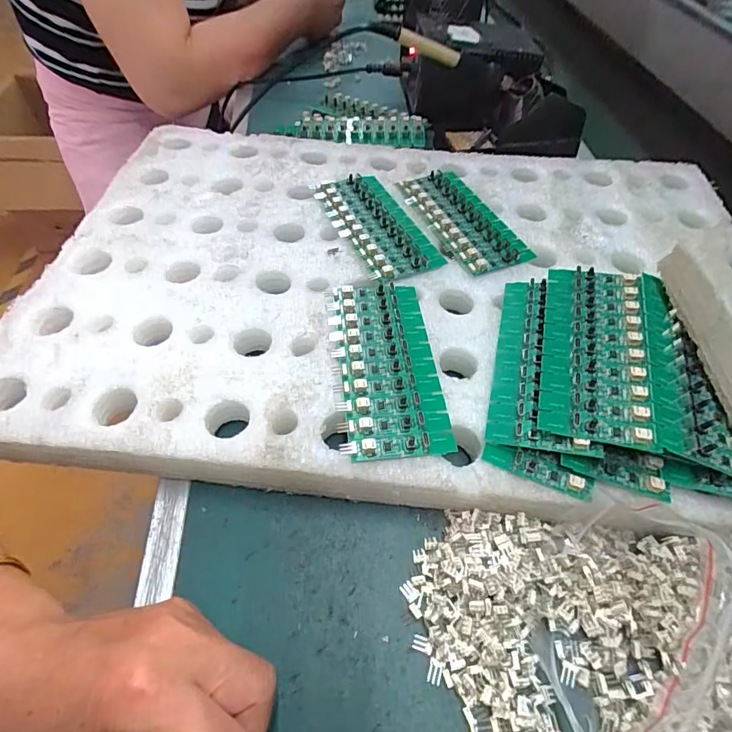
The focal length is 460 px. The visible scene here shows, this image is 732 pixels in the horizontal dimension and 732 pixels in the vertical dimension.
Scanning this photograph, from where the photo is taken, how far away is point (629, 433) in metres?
0.248

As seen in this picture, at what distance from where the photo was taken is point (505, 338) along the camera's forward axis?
31.6 centimetres

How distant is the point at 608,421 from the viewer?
25.4 centimetres

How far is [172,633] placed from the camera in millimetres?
187

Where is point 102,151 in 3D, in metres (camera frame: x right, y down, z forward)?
(-0.450, -0.366, 0.783)

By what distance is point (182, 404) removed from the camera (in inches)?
11.07

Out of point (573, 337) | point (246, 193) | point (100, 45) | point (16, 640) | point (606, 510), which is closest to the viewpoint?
point (16, 640)

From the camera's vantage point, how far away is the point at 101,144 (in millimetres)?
776

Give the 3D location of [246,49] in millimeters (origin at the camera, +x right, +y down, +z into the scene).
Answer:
(-157, -416, 602)

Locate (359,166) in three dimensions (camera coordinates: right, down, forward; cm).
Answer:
(-0.6, -20.2, 46.4)

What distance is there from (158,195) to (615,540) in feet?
1.462

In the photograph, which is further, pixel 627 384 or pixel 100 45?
pixel 100 45

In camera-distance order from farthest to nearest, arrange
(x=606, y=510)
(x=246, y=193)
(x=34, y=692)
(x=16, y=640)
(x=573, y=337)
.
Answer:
(x=246, y=193) → (x=573, y=337) → (x=606, y=510) → (x=16, y=640) → (x=34, y=692)

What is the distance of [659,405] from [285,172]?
375 millimetres

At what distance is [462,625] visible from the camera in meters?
0.237

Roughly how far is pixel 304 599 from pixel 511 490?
128 mm

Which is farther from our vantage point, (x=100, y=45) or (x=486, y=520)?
(x=100, y=45)

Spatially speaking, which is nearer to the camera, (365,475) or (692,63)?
(365,475)

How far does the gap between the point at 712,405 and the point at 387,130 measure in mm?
411

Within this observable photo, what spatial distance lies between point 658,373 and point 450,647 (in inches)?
7.60

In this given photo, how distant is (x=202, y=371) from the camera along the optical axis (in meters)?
0.295

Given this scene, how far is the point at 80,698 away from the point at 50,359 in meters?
0.208

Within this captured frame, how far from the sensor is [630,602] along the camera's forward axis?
24.4 centimetres
